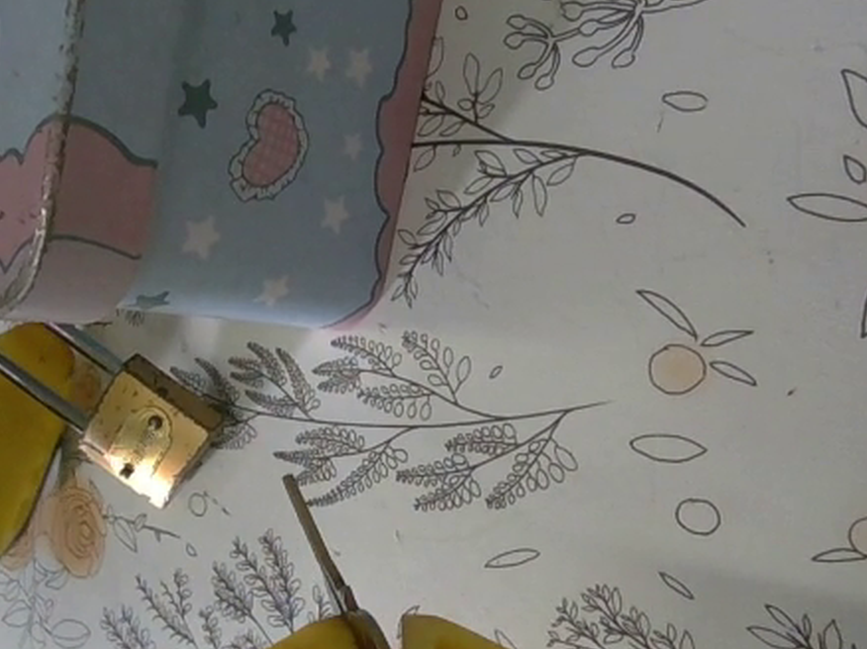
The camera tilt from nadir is 34 degrees.
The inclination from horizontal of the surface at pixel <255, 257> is 90 degrees.
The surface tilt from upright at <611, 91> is 90 degrees.
